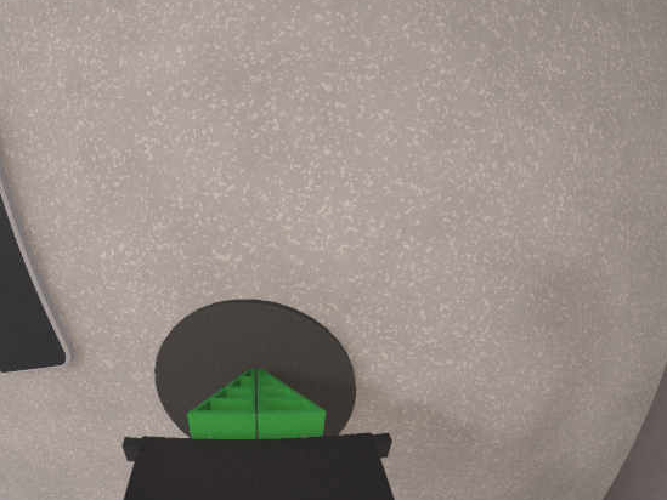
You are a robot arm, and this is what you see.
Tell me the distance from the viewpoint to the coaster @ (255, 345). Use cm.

16.6 centimetres

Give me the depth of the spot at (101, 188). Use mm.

146 millimetres

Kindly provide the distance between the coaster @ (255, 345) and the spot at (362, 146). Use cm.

9.9 centimetres

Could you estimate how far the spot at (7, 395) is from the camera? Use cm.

17.7 centimetres

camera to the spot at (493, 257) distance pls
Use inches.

6.5 inches

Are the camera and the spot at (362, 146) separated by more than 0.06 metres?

yep

